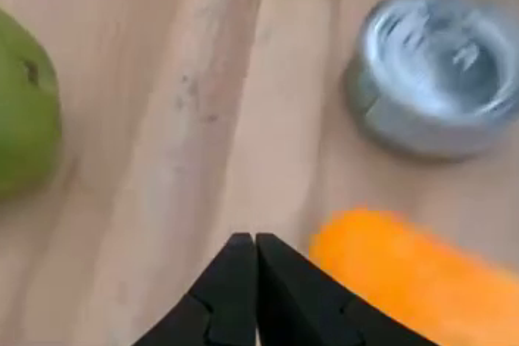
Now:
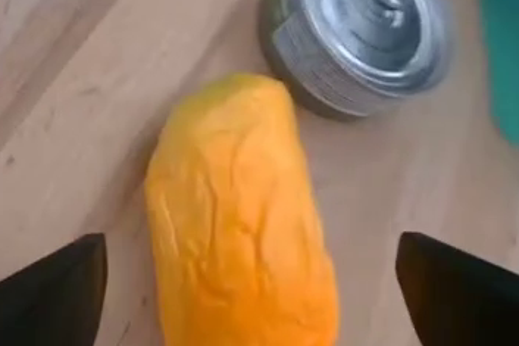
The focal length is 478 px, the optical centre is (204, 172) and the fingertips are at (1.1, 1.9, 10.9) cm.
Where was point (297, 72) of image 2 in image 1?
[402, 141]
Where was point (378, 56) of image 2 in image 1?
[468, 98]
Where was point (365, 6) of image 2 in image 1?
[436, 59]
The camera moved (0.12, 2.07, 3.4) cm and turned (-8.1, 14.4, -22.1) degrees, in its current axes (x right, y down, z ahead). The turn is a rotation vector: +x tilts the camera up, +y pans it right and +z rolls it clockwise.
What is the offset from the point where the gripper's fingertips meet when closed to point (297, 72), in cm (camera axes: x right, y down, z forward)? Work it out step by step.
In image 1: (402, 141)
Lens distortion: small
Corrected for the turn = (402, 141) rotated by (8.1, -14.4, 22.1) degrees = (285, 129)
Disparity in y = 129 - 72 = 57 px
Pixels from centre = 129 - 172 = -43 px
Depth = (focal length * move down - pixels from centre * move ahead) / disparity = (478 * 2.07 - (-43) * 3.4) / 57 = (989.46 - (-146.2)) / 57 = 1135.66 / 57 = 19.9 cm
Right of the camera = (x - centre x) * depth / focal length = (297 - 204) * 19.9 / 478 = 3.9 cm
Down from the camera = (y - centre y) * depth / focal length = (72 - 172) * 19.9 / 478 = -4.2 cm
From the fingertips = (right, down, depth) - fingertips = (3.9, -4.2, 19.9) - (1.1, 1.9, 10.9) = (2.8, -6.1, 9.0) cm
Between the fingers? no
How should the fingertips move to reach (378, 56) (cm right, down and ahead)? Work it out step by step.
In image 1: (468, 98)
Lens distortion: small
Corrected for the turn = (468, 98) rotated by (8.1, -14.4, 22.1) degrees = (353, 115)
Disparity in y = 115 - 56 = 59 px
Pixels from centre = 115 - 172 = -57 px
Depth = (focal length * move down - pixels from centre * move ahead) / disparity = (478 * 2.07 - (-57) * 3.4) / 59 = (989.46 - (-193.8)) / 59 = 1183.26 / 59 = 20.1 cm
Right of the camera = (x - centre x) * depth / focal length = (378 - 204) * 20.1 / 478 = 7.3 cm
Down from the camera = (y - centre y) * depth / focal length = (56 - 172) * 20.1 / 478 = -4.9 cm
From the fingertips = (right, down, depth) - fingertips = (7.3, -4.9, 20.1) - (1.1, 1.9, 10.9) = (6.2, -6.8, 9.2) cm
Between the fingers? no
